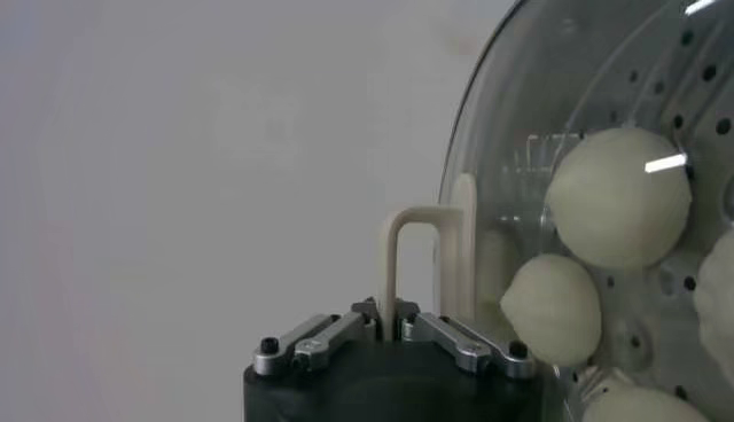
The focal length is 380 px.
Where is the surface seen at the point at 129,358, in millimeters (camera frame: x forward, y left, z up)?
(509, 327, -198)

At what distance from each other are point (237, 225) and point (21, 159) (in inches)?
12.63

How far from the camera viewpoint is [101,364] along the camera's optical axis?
50.5 centimetres

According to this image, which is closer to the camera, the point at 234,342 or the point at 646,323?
the point at 646,323

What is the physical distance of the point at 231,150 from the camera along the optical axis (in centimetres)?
55.5

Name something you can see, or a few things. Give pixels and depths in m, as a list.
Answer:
- lid handle (423, 268): 0.527 m

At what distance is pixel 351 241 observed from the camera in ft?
1.77

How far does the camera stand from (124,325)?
1.688 feet

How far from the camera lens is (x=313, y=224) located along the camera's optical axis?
0.55 m

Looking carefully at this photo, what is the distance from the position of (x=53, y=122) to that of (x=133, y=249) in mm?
222

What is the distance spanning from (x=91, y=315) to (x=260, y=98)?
38.4 centimetres

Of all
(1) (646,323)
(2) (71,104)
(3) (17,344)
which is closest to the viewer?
(1) (646,323)

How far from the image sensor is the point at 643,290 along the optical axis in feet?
0.68

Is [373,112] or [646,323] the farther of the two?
[373,112]

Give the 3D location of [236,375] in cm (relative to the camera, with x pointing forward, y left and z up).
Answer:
(51.0, 18.0, -22.1)

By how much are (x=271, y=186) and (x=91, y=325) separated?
30.7 cm

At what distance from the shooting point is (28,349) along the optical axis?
1.633 feet

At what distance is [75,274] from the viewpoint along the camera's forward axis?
0.52 meters
